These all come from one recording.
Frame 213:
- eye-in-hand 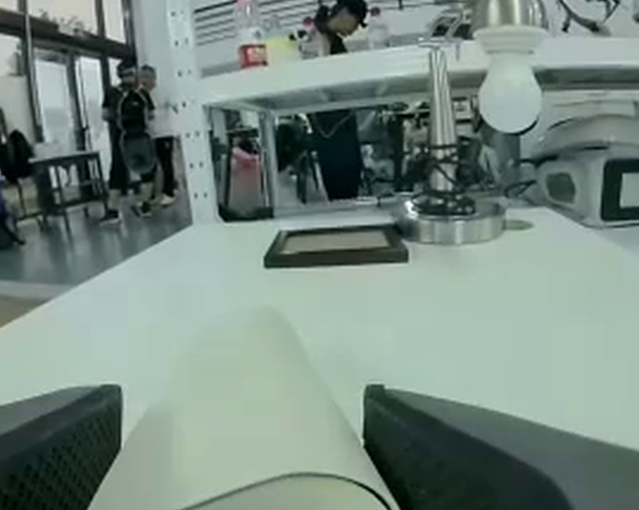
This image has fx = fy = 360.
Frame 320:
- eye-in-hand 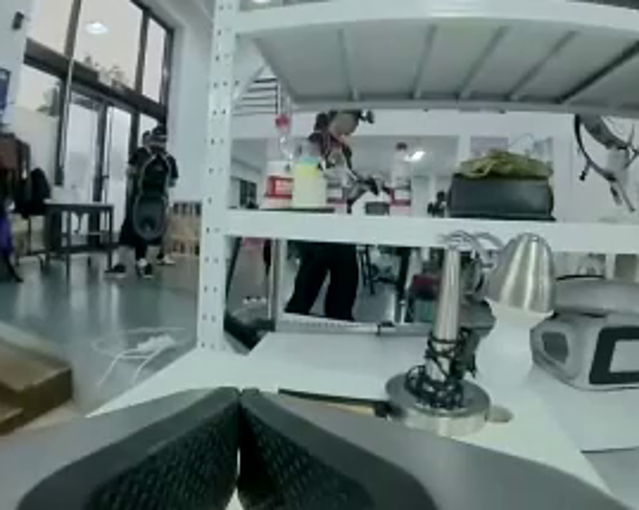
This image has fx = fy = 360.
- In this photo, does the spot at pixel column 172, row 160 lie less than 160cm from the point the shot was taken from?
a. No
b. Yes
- a.
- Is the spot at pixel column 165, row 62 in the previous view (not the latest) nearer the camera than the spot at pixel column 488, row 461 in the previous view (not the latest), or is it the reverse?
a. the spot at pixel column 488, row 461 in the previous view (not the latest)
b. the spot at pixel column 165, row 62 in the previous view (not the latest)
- a.
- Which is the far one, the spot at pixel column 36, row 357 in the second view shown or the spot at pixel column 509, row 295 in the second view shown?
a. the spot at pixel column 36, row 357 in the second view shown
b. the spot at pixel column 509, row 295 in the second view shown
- a.
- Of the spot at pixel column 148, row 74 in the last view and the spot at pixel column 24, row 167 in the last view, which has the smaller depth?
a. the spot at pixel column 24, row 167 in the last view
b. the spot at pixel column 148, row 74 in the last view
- a.
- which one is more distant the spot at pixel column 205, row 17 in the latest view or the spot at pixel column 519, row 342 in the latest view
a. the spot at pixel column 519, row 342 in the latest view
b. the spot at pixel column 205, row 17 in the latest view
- b.
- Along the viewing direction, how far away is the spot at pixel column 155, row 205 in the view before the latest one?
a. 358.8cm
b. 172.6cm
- a.
